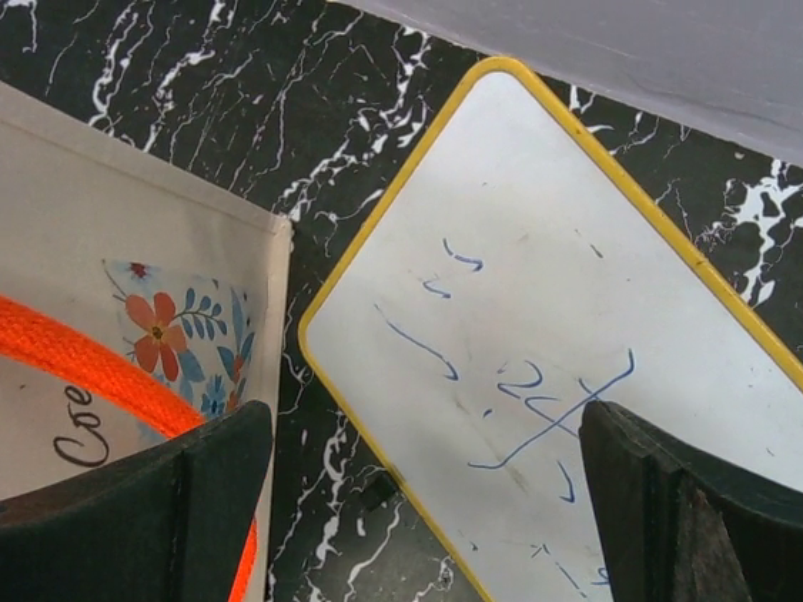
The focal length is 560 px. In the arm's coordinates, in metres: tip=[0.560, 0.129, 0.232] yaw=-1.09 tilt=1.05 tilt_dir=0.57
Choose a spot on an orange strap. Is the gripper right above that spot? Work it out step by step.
Orange strap: pixel (36, 341)
Going straight down, the gripper lands at: (476, 424)
Gap right in the image: about -0.120 m
Gap up in the image: about 0.022 m
Image right, in the arm's axes = (cos(yaw), sin(yaw)) = (cos(-1.09), sin(-1.09)) = (0.462, -0.887)
Image up, in the arm's axes = (-sin(yaw), cos(yaw)) = (0.887, 0.462)
Move = gap right * image right + gap up * image up = -0.120 * (0.462, -0.887) + 0.022 * (0.887, 0.462) = (-0.036, 0.117) m
Goal = tip + move = (0.560, 0.129) + (-0.036, 0.117) = (0.524, 0.246) m
Length of the move = sqrt((-0.036)^2 + 0.117^2) = 0.122 m
Lined up (within 0.02 m)? 0.122 >= 0.02, so no
